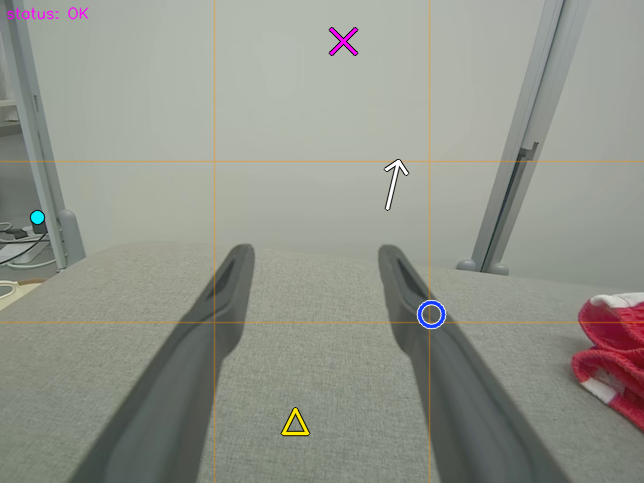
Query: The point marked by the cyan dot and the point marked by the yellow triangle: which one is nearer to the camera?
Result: The point marked by the yellow triangle.
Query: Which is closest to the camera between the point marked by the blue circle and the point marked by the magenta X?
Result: The point marked by the blue circle.
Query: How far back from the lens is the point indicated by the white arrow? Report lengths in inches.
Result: Approximately 26.2 inches.
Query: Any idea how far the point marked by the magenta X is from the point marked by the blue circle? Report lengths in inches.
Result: Approximately 24.9 inches.
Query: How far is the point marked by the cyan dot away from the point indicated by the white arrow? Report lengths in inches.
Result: Approximately 51.7 inches.
